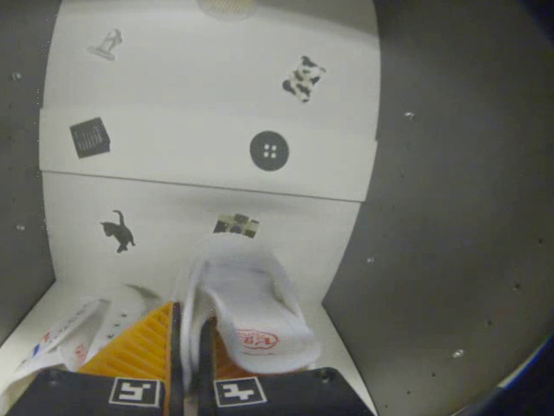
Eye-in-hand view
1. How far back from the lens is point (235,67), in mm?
219mm
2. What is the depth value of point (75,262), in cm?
24.5cm
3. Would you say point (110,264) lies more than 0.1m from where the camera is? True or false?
True
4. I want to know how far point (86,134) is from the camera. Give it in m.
0.199m
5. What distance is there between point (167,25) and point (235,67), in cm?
7.9cm
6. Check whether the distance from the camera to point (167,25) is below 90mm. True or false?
False
